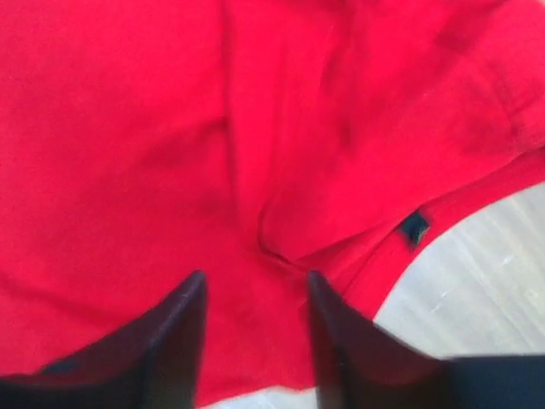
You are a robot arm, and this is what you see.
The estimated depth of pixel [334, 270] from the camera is 23.3 cm.
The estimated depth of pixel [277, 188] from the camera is 22.6 cm.
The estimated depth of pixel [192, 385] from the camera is 11.7 cm.
